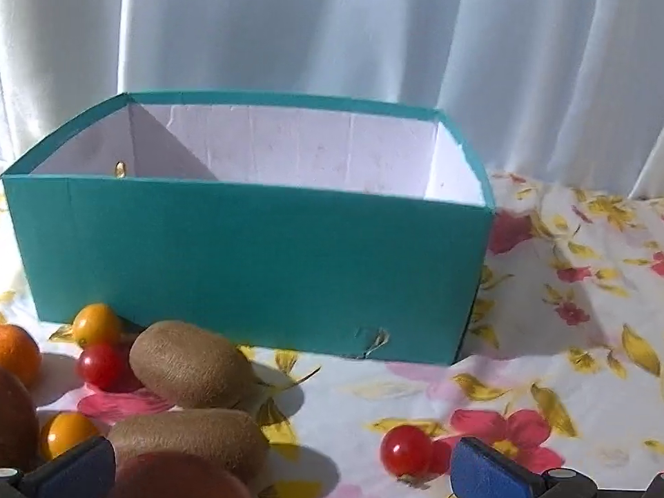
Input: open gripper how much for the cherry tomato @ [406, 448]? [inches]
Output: 1.0 inches
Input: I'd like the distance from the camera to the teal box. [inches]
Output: 10.1 inches
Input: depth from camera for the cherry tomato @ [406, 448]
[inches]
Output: 9.2 inches
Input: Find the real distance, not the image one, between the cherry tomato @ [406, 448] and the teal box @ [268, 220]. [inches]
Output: 5.2 inches
